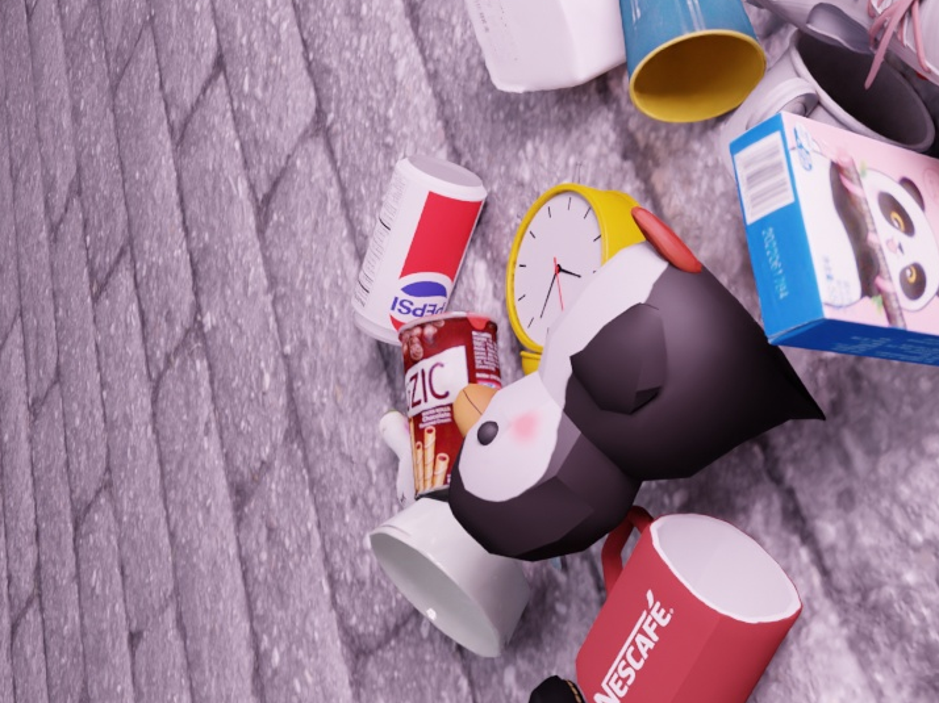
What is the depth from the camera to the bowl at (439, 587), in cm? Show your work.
Edges: (378, 526), (512, 634)
True size parallel to the image plane: about 11.5 cm
Size in the image = sqrt((512 - 378)^2 + (634 - 526)^2) = 172 px
Focal length: about 1210 px
Distance from the camera = focal length * true size / size in the image = 1210 * 11.5 / 172 = 80.9 cm
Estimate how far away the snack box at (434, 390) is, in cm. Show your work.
Edges: (426, 318), (444, 500)
True size parallel to the image plane: about 12.8 cm
Size in the image = sqrt((444 - 426)^2 + (500 - 318)^2) = 183 px
Distance from the camera = focal length * true size / size in the image = 1210 * 12.8 / 183 = 84.6 cm
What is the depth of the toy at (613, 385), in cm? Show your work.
Edges: (480, 544), (739, 301)
True size parallel to the image plane: about 18.4 cm
Size in the image = sqrt((739 - 480)^2 + (544 - 301)^2) = 355 px
Distance from the camera = focal length * true size / size in the image = 1210 * 18.4 / 355 = 62.7 cm
